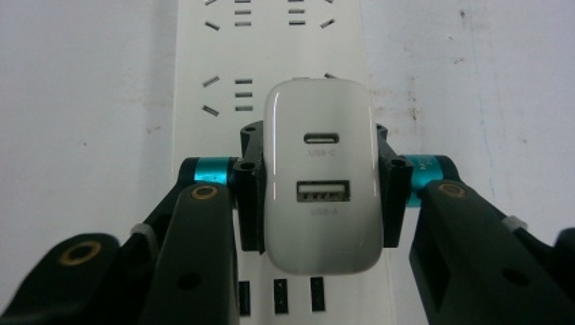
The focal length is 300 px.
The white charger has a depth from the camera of 3.4 in.
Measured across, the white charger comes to 1.3 in.
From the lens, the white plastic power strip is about 5.3 in away.
